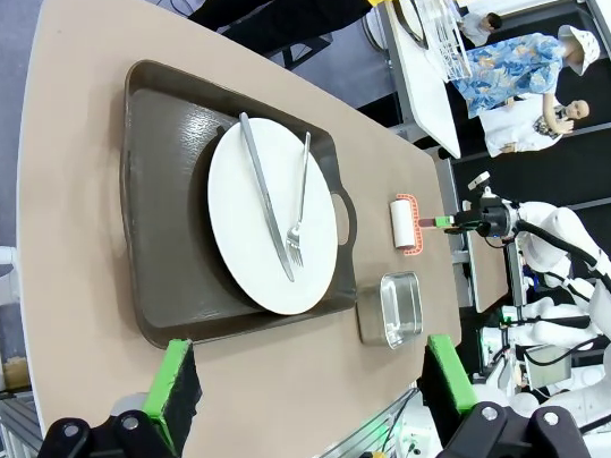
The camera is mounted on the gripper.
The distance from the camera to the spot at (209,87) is 44.3 cm.
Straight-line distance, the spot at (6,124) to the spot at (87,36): 94.0 cm.
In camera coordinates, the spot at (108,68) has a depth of 36.6 cm.
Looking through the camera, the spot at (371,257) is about 76.0 cm away.
